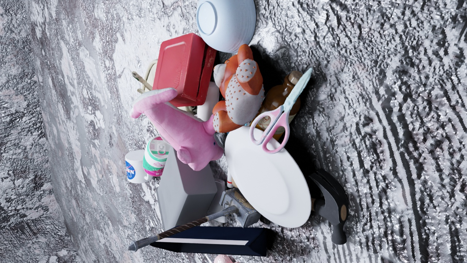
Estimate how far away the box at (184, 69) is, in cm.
79.3
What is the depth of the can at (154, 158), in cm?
104.0
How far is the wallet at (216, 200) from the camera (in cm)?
92.0
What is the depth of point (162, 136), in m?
0.85
